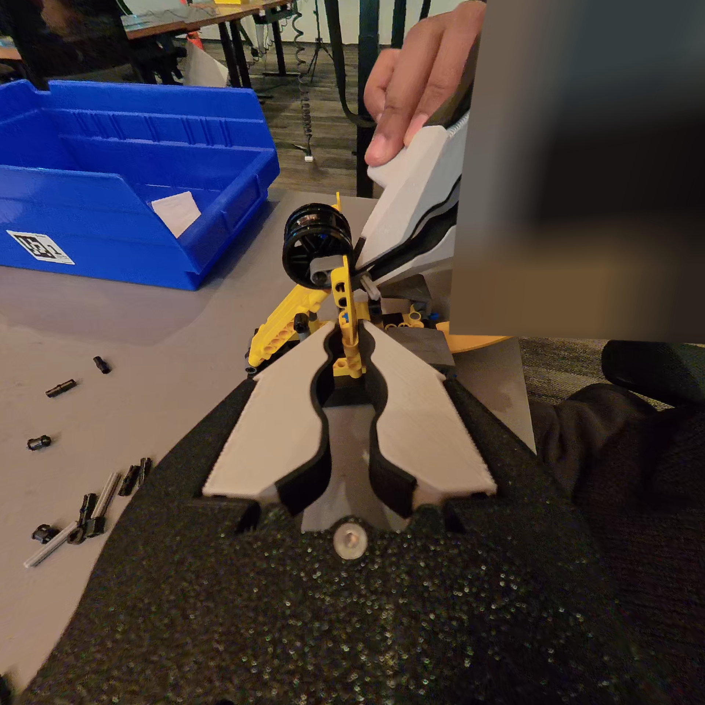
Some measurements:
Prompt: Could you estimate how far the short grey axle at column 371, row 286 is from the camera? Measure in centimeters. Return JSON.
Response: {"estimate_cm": 13.4}

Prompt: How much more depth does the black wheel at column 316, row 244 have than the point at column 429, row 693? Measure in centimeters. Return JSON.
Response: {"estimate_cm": 8.8}

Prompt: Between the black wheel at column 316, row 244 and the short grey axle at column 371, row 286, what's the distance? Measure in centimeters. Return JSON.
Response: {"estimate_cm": 3.0}

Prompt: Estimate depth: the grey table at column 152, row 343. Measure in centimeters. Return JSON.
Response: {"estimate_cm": 23.4}

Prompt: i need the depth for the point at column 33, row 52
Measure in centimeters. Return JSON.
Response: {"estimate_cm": 116.9}

